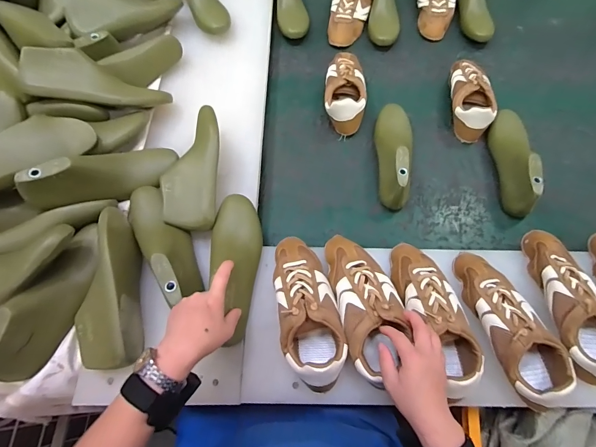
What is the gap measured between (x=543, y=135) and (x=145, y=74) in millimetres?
887

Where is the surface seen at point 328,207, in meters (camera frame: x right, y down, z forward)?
(0.063, -0.032, 0.672)

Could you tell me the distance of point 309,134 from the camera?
75.2cm

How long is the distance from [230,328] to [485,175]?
602 millimetres

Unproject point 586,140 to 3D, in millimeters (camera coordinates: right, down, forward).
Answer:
(624, -180, 707)

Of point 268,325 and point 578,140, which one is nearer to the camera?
point 268,325

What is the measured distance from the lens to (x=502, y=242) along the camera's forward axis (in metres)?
0.641

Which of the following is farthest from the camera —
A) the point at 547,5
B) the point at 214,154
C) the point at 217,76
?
the point at 547,5

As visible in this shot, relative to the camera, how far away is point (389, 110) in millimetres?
723

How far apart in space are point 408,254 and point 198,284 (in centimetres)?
34.5

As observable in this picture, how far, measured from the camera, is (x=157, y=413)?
14.61 inches

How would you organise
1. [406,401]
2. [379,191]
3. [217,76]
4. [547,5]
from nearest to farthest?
[406,401] → [379,191] → [217,76] → [547,5]

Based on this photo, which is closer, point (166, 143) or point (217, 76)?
point (166, 143)

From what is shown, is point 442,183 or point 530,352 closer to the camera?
point 530,352

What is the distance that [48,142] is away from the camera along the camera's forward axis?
556 millimetres

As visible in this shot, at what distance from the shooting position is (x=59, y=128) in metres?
0.565

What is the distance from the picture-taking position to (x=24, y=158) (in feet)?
1.776

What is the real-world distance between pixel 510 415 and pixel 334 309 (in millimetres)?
392

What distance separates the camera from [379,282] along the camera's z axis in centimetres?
51.0

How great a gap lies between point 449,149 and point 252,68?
486 millimetres

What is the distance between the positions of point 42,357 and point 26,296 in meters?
0.097

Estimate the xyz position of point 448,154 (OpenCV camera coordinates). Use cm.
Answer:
(33.1, -15.1, 72.6)

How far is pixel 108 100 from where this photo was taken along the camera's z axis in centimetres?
66.0
